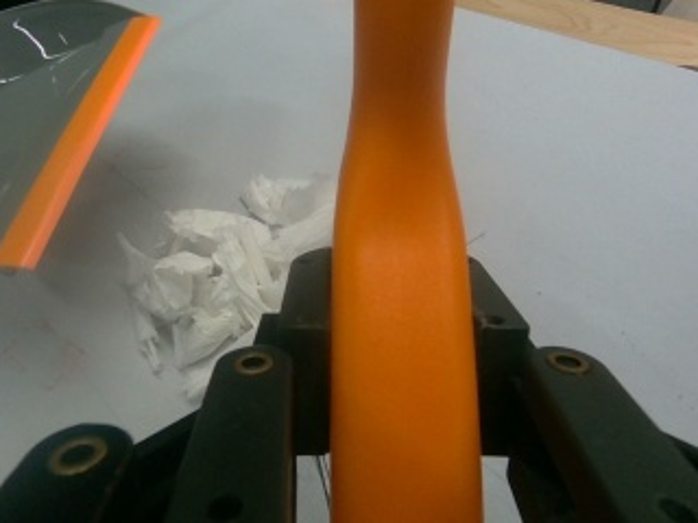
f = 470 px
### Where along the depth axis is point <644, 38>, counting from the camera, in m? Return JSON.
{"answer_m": 0.39}

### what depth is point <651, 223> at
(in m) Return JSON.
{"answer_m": 0.25}

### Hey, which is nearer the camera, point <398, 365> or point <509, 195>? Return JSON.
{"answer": "point <398, 365>"}

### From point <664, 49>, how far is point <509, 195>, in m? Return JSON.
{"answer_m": 0.23}

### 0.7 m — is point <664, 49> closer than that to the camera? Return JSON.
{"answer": true}

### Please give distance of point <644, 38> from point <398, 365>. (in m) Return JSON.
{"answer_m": 0.44}

